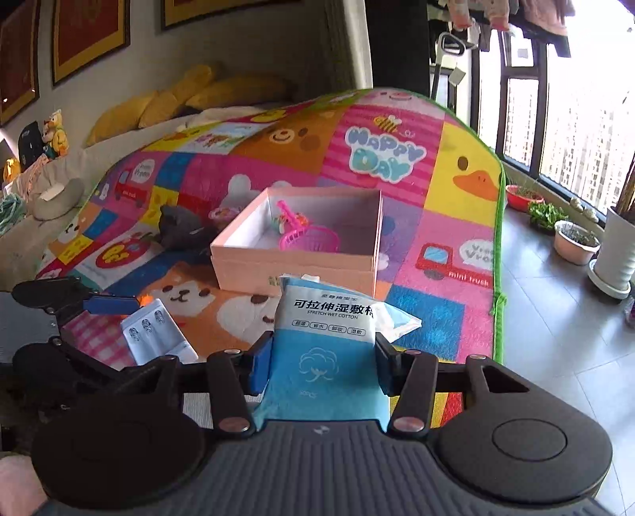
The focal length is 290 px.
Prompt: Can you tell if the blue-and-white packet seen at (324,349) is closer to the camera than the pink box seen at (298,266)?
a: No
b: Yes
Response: b

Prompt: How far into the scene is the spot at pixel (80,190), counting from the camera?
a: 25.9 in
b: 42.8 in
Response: b

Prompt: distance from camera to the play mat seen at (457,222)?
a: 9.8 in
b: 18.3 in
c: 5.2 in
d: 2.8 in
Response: b

